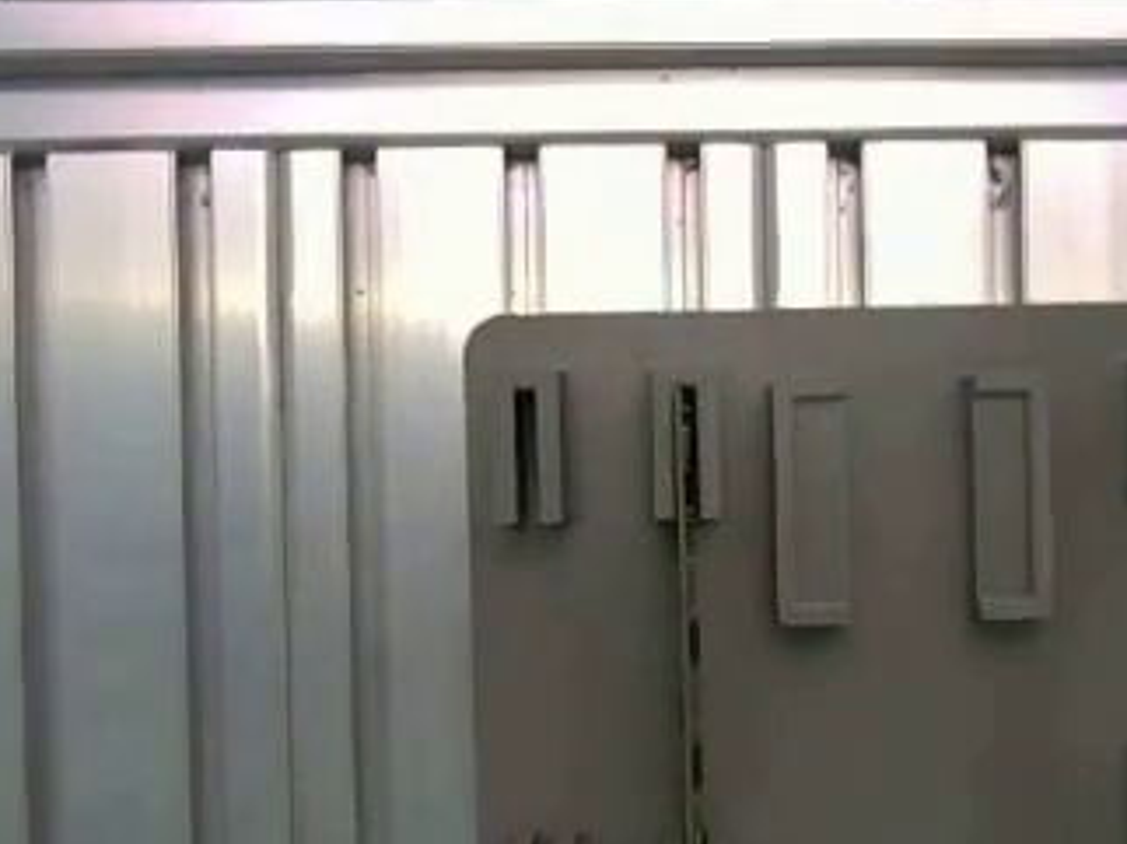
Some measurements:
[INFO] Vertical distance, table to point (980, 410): 0.016 m
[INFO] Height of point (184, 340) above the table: 0.000 m
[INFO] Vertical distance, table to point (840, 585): 0.016 m
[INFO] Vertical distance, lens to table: 0.341 m
